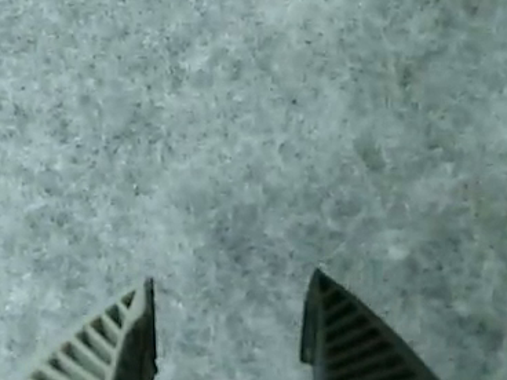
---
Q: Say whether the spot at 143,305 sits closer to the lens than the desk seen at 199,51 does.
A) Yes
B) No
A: A
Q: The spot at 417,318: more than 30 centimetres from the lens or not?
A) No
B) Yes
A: A
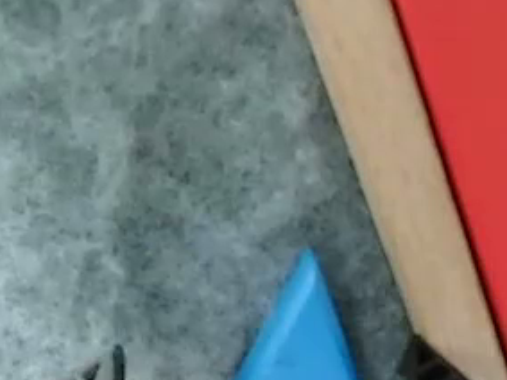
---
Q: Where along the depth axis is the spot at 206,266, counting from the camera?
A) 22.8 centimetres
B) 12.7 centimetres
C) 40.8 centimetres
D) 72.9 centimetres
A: B
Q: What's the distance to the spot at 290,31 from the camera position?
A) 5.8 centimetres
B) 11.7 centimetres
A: B
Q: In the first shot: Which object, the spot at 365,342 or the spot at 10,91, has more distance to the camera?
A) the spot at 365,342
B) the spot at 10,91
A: B
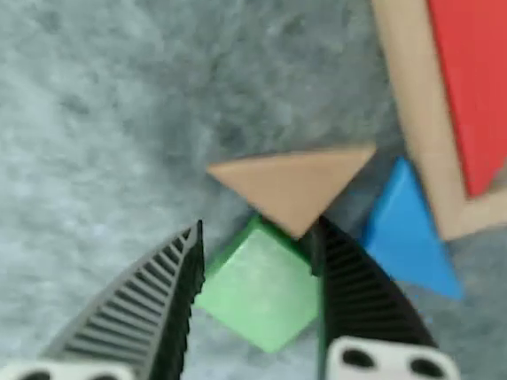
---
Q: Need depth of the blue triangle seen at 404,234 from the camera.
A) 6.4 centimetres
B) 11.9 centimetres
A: B
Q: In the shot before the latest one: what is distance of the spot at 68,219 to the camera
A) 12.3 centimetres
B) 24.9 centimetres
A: A
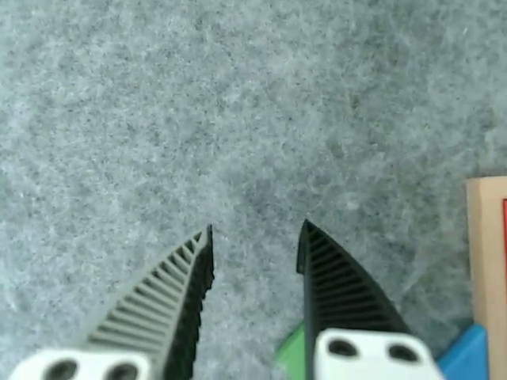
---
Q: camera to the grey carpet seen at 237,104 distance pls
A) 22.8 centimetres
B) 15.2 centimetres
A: B
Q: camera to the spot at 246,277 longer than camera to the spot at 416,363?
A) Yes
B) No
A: A
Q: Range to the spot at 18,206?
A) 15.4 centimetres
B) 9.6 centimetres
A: A
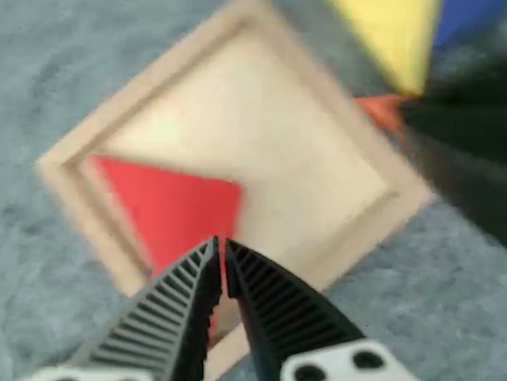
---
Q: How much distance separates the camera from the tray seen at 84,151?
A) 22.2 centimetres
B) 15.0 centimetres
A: B
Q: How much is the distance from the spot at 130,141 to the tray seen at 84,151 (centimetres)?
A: 1.8 centimetres
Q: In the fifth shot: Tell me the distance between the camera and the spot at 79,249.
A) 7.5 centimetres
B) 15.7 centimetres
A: B
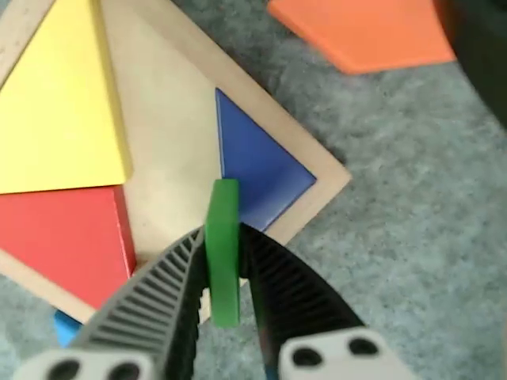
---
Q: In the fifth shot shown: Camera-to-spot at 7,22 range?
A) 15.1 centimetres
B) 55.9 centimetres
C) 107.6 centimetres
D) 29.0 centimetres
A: A
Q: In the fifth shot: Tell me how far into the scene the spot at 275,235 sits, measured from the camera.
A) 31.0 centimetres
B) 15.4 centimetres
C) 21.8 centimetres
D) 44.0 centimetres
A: B
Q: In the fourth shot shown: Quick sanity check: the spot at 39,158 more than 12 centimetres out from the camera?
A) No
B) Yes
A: B
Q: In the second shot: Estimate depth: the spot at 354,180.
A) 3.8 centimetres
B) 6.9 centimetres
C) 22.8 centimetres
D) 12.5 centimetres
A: D
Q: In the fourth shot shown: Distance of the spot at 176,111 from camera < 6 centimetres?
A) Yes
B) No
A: B
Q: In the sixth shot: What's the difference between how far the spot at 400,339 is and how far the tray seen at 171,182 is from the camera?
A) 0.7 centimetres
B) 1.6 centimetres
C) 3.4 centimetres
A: C
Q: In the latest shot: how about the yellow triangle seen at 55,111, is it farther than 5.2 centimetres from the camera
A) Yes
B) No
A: A
